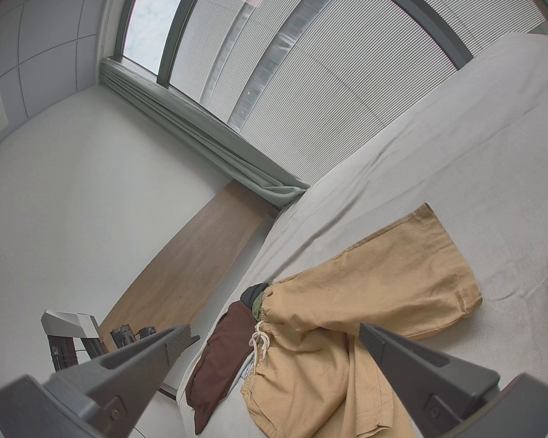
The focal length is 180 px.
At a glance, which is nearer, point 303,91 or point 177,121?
point 303,91

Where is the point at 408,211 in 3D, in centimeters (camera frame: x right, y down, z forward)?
(27.5, -2.0, 31.7)

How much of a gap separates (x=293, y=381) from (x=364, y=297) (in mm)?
197

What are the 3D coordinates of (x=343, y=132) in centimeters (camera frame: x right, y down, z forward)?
(42.3, -53.1, 101.4)

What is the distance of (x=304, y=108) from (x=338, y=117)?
21.4 centimetres

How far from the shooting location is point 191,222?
1111 mm

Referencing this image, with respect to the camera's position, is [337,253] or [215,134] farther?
[215,134]

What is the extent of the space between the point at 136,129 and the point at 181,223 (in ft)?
3.22

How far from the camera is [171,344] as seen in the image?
64 millimetres

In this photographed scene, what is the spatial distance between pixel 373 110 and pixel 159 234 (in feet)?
4.75

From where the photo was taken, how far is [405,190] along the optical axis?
14.51 inches

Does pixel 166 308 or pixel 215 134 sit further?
pixel 215 134

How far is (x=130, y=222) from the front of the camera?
0.93 metres

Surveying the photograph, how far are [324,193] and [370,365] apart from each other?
0.80 m

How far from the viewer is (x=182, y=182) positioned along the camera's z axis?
4.041ft

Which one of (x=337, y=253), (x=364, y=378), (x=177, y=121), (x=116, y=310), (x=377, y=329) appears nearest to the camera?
(x=377, y=329)

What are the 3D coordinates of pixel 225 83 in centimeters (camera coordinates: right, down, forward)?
(-34.2, -97.7, 110.7)

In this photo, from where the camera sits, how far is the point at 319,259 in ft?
1.60

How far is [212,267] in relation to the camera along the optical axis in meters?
1.03

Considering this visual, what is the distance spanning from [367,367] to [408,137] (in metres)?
0.69

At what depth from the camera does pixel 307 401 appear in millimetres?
180

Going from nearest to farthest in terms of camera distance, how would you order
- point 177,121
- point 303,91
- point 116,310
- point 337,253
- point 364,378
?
1. point 364,378
2. point 337,253
3. point 116,310
4. point 303,91
5. point 177,121

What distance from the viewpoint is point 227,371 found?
14.77 inches
